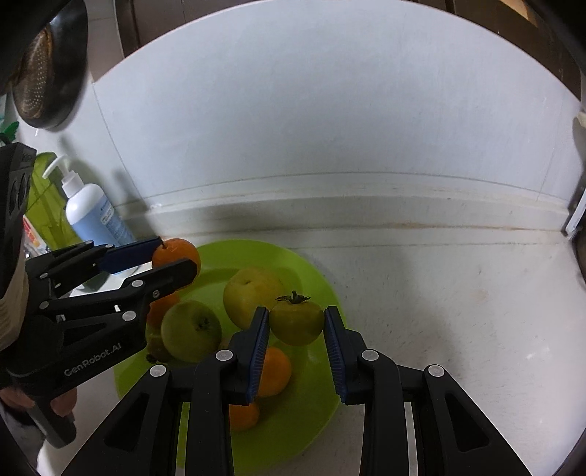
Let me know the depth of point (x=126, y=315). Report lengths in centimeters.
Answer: 7.8 cm.
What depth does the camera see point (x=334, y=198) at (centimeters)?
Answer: 22.7 cm.
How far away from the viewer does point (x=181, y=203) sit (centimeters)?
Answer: 25.7 cm.
